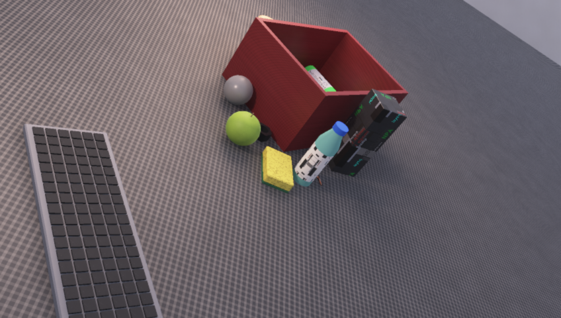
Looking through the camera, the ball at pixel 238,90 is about 115cm away.
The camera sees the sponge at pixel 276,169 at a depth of 105cm.
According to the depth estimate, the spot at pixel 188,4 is 144cm from the camera.
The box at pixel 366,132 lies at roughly 115cm from the camera.
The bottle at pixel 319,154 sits 106cm from the camera.
